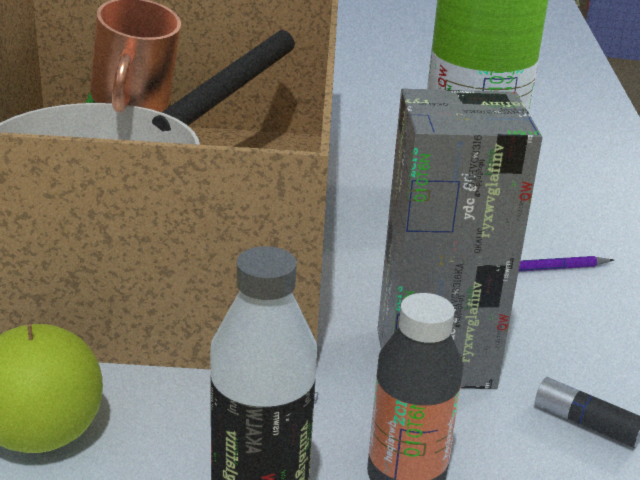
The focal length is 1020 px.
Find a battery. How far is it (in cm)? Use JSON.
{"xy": [589, 411], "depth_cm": 66.5}
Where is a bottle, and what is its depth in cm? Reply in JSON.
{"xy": [416, 394], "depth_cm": 57.0}
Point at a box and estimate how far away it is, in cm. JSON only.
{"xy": [460, 216], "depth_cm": 63.4}
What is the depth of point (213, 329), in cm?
69.2
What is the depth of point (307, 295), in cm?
67.6
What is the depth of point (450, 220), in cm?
63.5
